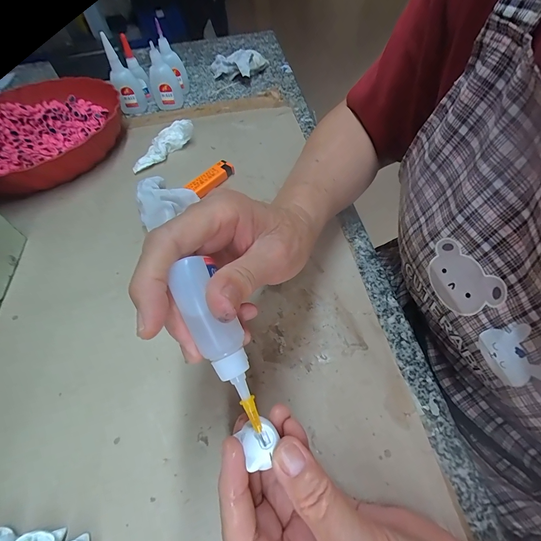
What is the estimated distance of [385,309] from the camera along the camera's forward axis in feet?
0.85

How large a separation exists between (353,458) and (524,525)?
14.7cm

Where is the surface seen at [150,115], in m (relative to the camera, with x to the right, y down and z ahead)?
(-0.200, -0.259, 0.495)

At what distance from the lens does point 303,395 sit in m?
0.21

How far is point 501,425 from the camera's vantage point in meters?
0.23

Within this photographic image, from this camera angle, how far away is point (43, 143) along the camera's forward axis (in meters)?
0.44

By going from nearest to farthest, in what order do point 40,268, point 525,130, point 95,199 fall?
point 525,130
point 40,268
point 95,199

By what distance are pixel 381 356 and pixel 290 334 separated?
7.3cm

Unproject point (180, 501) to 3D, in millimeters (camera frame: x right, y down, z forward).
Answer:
(-55, 142, 182)

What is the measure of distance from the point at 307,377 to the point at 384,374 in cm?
5.7

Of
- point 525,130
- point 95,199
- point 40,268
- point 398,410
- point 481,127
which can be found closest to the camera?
point 525,130

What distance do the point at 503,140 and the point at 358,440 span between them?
0.652ft

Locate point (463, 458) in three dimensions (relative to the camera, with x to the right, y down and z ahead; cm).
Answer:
(12.6, 12.3, 19.4)

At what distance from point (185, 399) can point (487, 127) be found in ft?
0.86

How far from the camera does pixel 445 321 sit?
0.21m

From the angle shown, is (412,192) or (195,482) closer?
(195,482)

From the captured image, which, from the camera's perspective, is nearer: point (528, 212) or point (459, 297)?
point (528, 212)

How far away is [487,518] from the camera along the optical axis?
177mm

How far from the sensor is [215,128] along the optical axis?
43.2 cm

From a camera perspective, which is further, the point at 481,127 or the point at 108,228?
the point at 108,228

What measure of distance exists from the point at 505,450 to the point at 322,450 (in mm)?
145

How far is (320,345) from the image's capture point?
237 mm

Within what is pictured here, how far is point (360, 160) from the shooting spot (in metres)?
0.29
